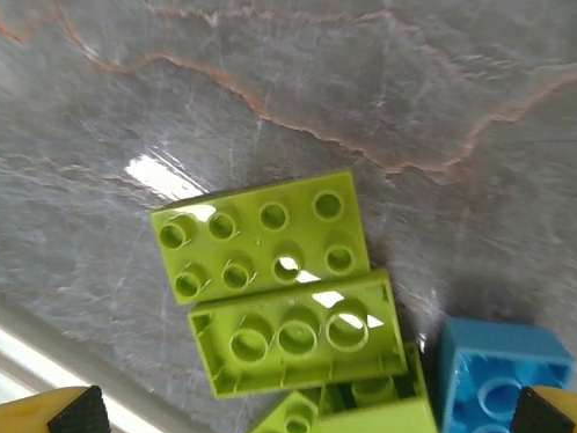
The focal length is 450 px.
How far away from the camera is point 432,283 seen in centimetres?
14.1

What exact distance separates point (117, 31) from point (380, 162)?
8.8cm

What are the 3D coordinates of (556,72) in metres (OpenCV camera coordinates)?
(0.073, -0.039, 0.121)

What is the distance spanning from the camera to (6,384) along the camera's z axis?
17.8 centimetres

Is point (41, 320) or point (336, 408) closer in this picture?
point (336, 408)

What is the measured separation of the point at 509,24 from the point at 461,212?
0.053 meters

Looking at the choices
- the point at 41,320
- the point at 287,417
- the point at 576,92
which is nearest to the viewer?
the point at 576,92

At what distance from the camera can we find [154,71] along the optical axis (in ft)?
0.461

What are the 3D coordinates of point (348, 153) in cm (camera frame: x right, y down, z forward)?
(1.8, -1.9, 13.6)

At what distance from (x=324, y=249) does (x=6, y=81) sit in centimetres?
11.5

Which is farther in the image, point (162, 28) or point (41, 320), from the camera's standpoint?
point (41, 320)

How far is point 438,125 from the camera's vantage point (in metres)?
0.130

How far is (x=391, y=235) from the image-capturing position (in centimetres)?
14.0

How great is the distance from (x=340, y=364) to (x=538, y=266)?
68 millimetres

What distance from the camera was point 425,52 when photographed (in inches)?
4.96

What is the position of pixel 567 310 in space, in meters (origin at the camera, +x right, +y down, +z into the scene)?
(0.087, 0.029, 0.136)

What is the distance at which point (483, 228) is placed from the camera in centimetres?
13.4

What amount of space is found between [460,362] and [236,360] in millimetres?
69

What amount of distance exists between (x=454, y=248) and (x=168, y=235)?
0.289 ft

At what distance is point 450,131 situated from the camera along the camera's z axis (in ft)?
0.425

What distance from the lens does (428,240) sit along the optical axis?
13.8 cm

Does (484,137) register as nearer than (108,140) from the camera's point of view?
Yes

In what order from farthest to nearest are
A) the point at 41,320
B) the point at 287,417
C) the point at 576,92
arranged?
the point at 41,320 → the point at 287,417 → the point at 576,92
